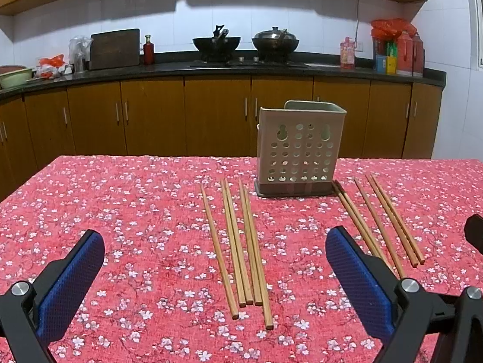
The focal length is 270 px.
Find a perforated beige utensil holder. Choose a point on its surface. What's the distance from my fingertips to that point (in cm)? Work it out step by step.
Where the fingertips would meet: at (214, 223), depth ≈ 13.1 cm
Perforated beige utensil holder: at (298, 139), depth ≈ 38.6 cm
Forward = object depth - fingertip depth = 38.6 - 13.1 = 25.5 cm
Right of the fingertips ≈ 12.5 cm
Down from the fingertips ≈ -5.6 cm
Straight-line distance = sqrt(forward^2 + right^2 + down^2) = sqrt(25.5^2 + 12.5^2 + (-5.6)^2) = 28.9 cm
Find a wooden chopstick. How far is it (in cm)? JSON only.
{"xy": [212, 227], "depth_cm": 34.5}
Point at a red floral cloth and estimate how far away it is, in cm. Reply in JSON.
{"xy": [152, 350], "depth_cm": 18.0}
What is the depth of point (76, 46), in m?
1.804
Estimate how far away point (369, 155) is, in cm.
166.3
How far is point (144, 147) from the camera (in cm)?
161.9
